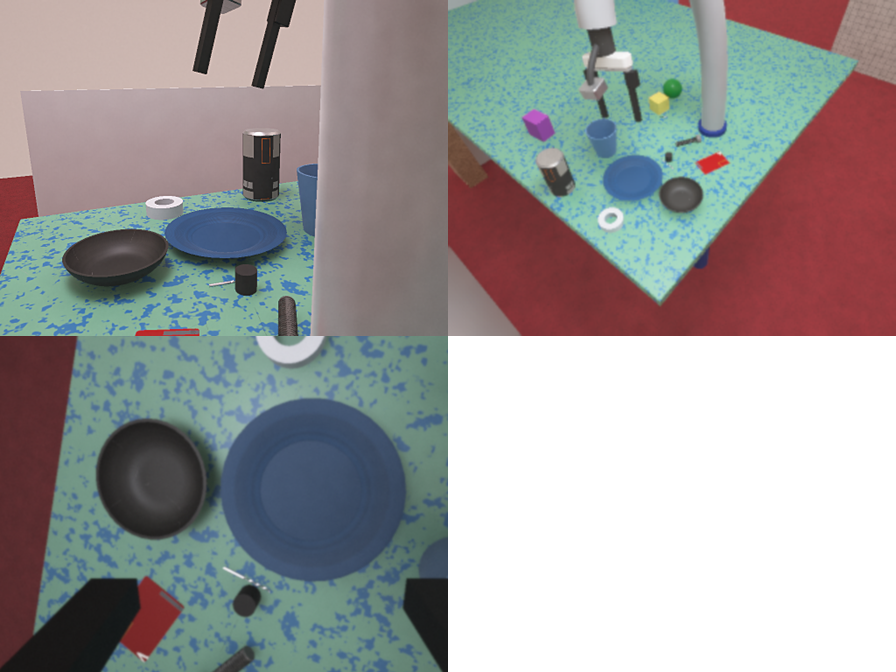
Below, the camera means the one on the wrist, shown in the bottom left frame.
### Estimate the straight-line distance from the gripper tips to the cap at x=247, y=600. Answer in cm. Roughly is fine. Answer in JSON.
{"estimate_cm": 22}

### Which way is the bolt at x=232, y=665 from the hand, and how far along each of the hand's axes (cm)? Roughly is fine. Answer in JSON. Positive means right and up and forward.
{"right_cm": -4, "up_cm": -19, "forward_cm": 17}

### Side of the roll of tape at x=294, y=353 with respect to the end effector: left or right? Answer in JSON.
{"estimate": "right"}

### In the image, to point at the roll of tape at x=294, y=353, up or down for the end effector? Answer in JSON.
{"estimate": "up"}

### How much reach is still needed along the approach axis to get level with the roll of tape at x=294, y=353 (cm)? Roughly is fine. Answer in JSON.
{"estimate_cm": 20}

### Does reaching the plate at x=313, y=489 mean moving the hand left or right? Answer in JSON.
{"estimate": "right"}

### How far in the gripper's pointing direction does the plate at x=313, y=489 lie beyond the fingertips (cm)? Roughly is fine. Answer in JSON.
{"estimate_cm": 20}

